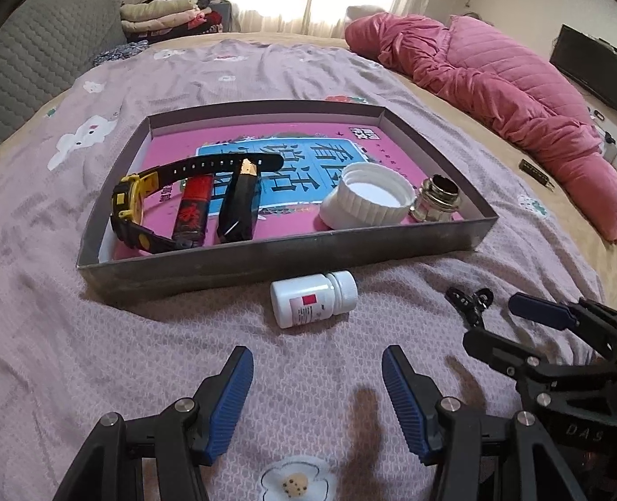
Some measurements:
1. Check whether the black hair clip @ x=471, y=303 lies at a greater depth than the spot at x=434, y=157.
No
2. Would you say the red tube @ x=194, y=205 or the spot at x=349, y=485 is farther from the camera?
red tube @ x=194, y=205
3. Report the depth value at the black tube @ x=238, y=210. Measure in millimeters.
163
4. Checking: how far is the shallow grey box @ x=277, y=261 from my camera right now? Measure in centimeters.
15.2
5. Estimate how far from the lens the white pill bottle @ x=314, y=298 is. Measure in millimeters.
144
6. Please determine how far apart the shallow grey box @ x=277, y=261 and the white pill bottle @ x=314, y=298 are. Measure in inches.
1.2
